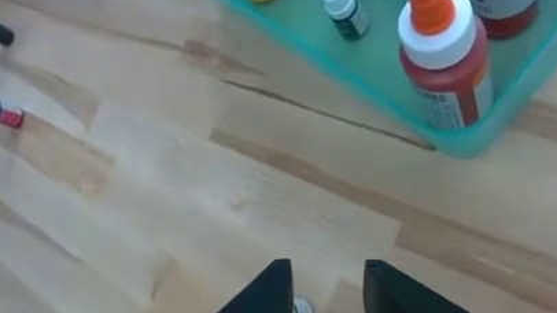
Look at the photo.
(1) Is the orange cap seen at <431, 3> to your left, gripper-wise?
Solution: no
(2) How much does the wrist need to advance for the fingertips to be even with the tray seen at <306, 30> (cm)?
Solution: 23.3 centimeters
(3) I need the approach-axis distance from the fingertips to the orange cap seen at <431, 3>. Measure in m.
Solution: 0.070 meters
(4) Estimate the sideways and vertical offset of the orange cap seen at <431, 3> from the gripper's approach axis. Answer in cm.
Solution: right: 3.6 centimeters / up: 6.8 centimeters
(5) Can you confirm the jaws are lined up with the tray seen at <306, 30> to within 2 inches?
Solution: no
